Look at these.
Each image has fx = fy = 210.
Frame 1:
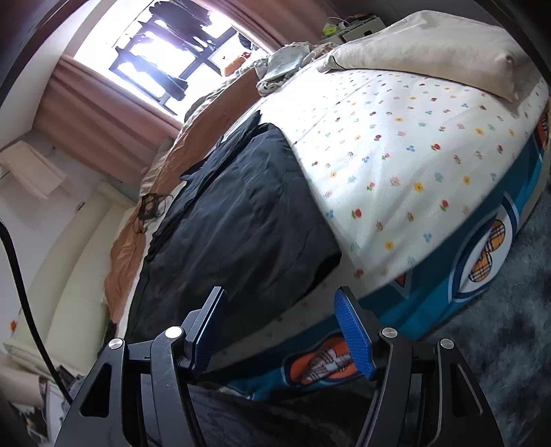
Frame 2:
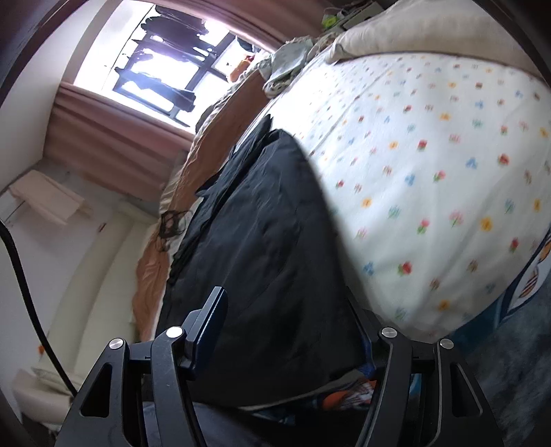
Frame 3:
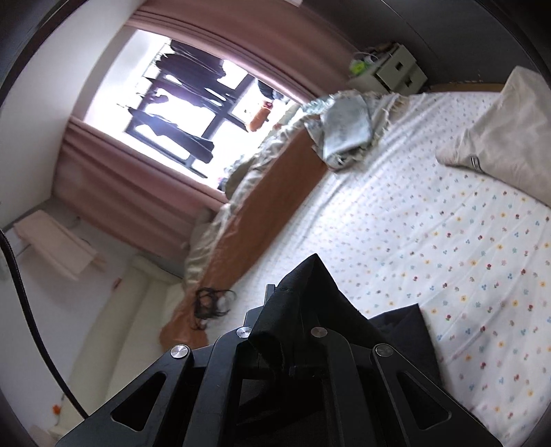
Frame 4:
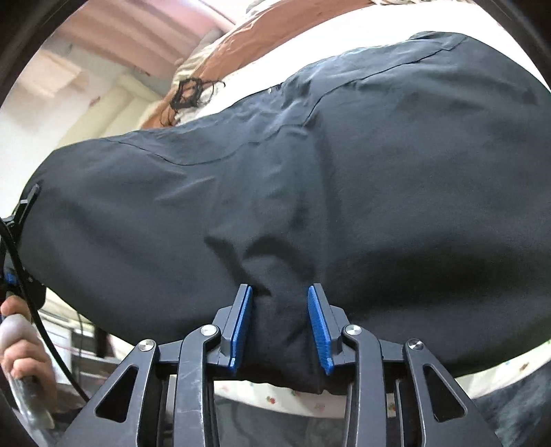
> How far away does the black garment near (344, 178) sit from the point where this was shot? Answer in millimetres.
120 mm.
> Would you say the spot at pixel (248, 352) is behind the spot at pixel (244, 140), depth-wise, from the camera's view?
No.
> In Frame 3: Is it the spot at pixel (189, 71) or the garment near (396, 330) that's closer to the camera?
The garment near (396, 330).
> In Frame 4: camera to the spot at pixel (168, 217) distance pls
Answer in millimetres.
147 mm.
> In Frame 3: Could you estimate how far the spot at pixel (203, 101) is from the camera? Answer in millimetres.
1741 mm.
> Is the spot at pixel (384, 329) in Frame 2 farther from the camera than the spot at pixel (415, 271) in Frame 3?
No.
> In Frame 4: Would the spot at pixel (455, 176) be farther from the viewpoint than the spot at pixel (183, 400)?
Yes.
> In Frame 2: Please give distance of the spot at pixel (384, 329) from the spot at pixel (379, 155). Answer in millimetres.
112 mm.
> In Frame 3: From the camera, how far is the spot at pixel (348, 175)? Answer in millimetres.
550 mm.
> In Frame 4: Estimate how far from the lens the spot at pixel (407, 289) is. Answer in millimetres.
87 mm.
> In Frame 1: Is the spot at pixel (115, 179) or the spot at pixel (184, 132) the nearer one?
The spot at pixel (184, 132).
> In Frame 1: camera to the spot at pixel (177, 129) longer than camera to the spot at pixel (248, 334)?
Yes.
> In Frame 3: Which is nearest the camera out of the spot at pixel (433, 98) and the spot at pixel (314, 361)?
The spot at pixel (314, 361).
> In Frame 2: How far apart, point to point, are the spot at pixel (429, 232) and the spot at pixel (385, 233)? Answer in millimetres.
25 mm.
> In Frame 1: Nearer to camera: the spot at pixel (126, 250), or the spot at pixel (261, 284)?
The spot at pixel (261, 284).
